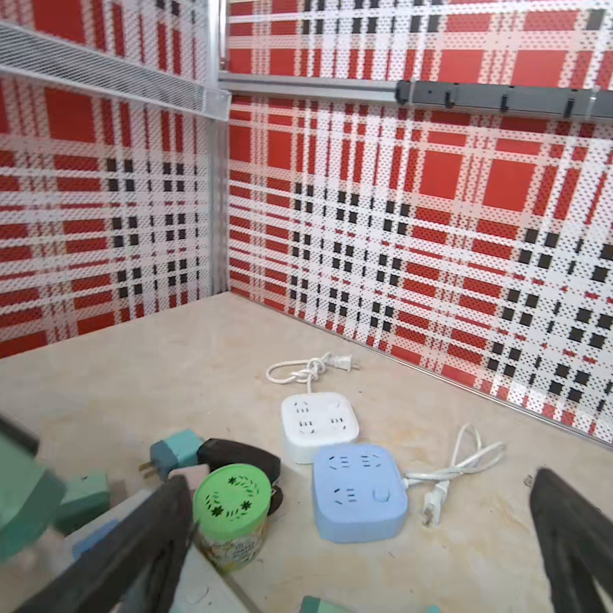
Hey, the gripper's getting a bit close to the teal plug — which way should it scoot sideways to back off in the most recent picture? right
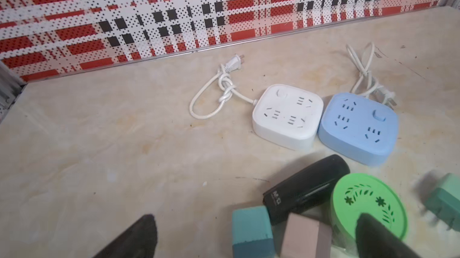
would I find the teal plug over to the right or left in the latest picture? right
